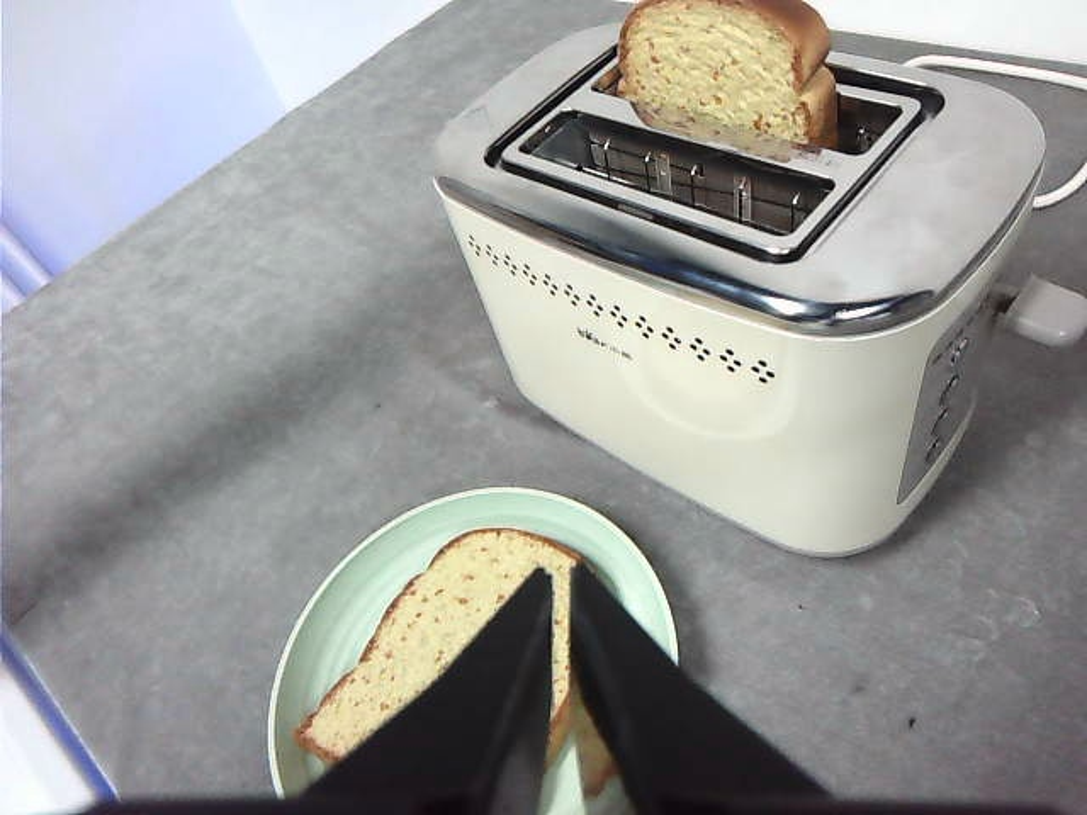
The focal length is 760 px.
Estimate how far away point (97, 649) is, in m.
0.451
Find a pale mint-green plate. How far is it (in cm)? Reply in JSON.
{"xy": [342, 615], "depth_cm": 41.6}
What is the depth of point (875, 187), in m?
0.284
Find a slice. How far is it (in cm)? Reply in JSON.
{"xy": [704, 63], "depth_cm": 33.1}
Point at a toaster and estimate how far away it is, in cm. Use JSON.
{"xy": [760, 314], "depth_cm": 26.9}
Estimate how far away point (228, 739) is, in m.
0.399
